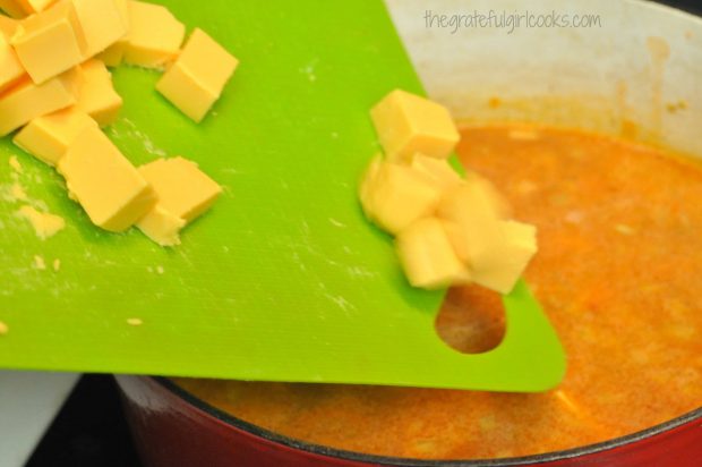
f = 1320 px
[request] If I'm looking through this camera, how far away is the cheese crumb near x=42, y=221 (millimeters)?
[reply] The camera is 343 mm from the cheese crumb near x=42, y=221.
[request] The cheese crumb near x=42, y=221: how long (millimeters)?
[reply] I make the cheese crumb near x=42, y=221 about 12 mm.
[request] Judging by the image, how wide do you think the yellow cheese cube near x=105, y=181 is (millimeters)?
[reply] Approximately 16 mm.
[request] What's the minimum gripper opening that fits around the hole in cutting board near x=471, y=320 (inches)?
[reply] About 0.8 in, judging by the image.
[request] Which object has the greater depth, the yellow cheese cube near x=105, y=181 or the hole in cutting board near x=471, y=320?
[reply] The farther one is the hole in cutting board.
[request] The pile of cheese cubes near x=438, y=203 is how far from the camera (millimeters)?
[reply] Its depth is about 385 mm.
